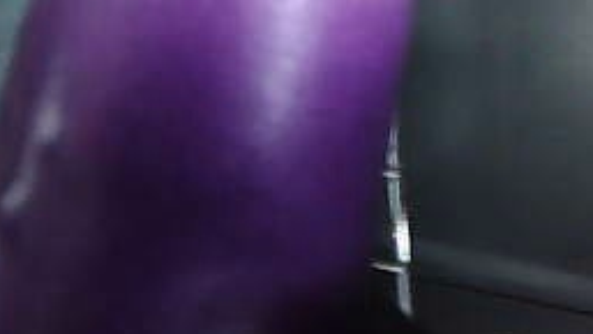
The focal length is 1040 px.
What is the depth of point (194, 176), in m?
0.085
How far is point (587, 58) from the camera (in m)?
0.276
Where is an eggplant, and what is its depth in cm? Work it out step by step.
Location: (218, 164)
Opposite edges: (18, 44), (393, 95)
Apparent size = √((393 - 18)² + (95 - 44)²) = 378 px
Real size ≈ 3.4 cm
Distance from the camera = focal length × real size / apparent size = 1040 × 3.4 / 378 = 9.4 cm
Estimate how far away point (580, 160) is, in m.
0.286
